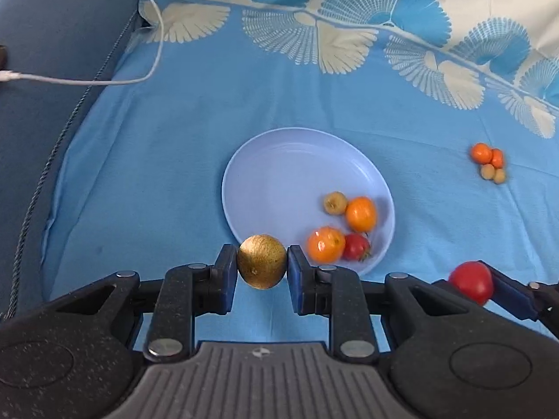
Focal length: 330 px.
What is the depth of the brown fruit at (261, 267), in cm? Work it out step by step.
Real span ≈ 2.3 cm
Endpoints: (261, 235), (261, 289)
Span in pixels = 289 - 235 = 54 px
Depth = focal length * real span / span in pixels = 330 * 2.3 / 54 = 14.1 cm
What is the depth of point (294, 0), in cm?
55.0
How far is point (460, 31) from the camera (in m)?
0.52
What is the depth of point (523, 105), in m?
0.60
